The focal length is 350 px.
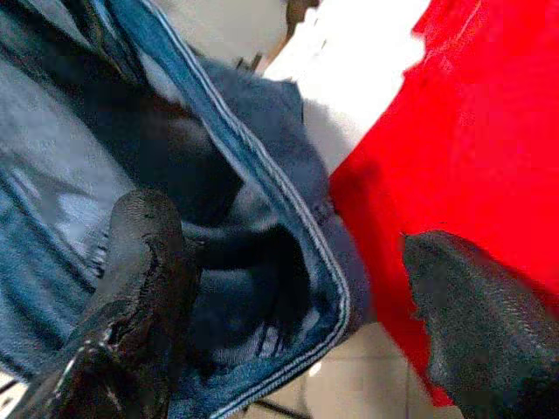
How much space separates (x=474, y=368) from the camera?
0.07 meters

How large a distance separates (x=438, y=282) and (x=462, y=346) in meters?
0.02

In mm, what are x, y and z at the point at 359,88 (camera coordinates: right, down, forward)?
(77, -112, 335)

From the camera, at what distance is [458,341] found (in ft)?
0.25

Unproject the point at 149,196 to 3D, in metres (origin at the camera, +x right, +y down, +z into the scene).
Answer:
(-0.032, -0.002, 0.087)

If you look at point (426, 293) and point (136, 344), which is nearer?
point (136, 344)

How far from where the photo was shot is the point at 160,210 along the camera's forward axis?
8.4cm

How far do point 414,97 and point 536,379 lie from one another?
8.89 inches

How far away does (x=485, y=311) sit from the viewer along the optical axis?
68 millimetres

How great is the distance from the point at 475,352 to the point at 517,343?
0.01 metres

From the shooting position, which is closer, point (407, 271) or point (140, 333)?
point (140, 333)

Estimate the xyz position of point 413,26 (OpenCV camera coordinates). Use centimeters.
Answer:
(11.6, -15.4, 30.0)

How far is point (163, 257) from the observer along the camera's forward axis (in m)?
0.07

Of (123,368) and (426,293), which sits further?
(426,293)

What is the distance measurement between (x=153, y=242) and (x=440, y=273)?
0.07m

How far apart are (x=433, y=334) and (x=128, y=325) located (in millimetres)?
72

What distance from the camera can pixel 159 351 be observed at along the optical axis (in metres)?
0.06

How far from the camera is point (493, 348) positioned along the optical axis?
0.07 metres

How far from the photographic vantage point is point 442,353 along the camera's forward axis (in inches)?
3.24

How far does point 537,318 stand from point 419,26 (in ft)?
0.96

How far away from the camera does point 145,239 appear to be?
0.07 m
